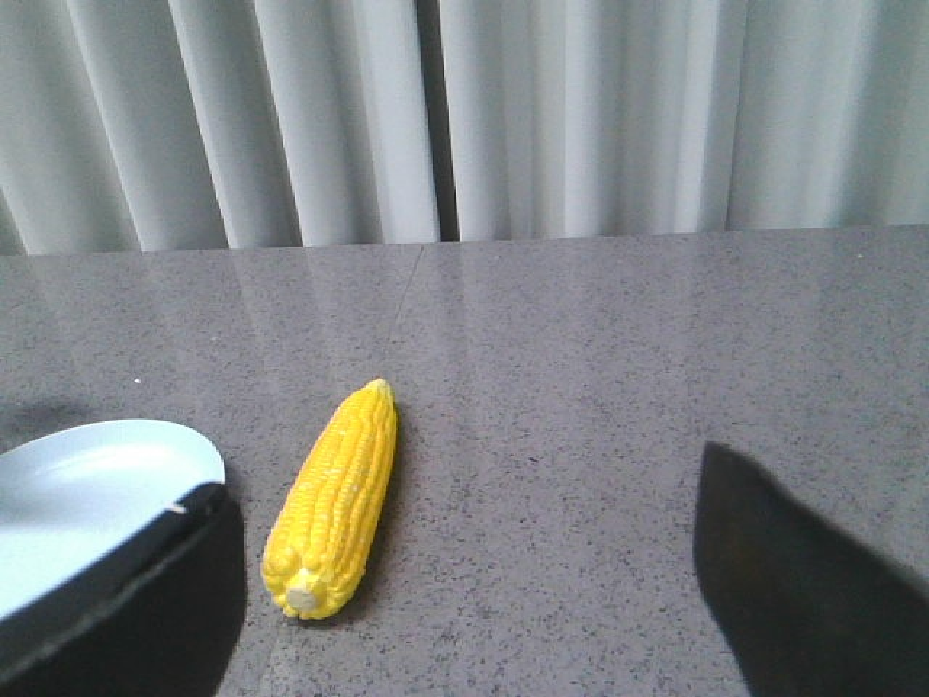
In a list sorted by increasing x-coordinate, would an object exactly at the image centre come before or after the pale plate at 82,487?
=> After
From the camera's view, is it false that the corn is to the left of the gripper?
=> No
